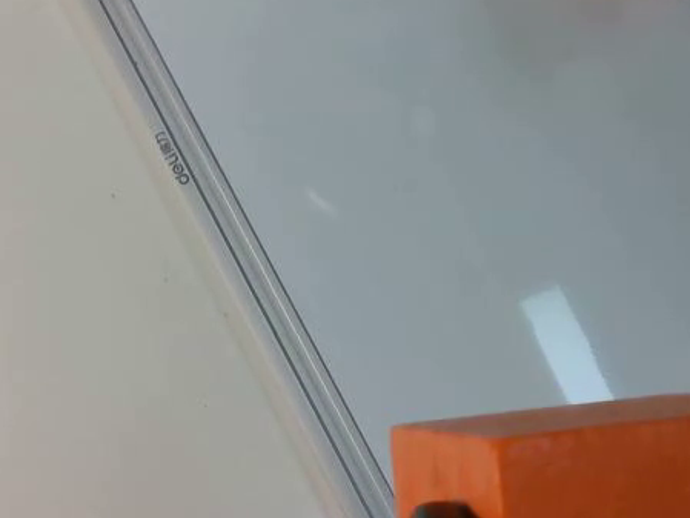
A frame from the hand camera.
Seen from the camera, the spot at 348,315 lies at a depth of 0.342 metres.
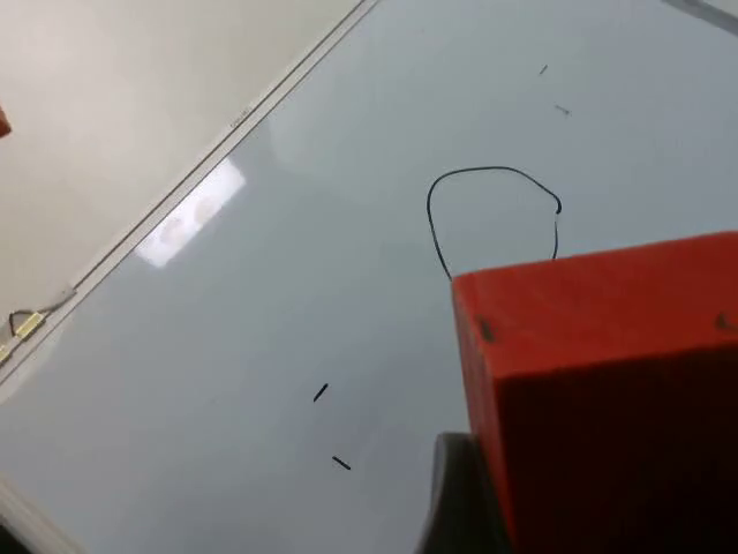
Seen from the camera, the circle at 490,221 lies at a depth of 0.481 metres.
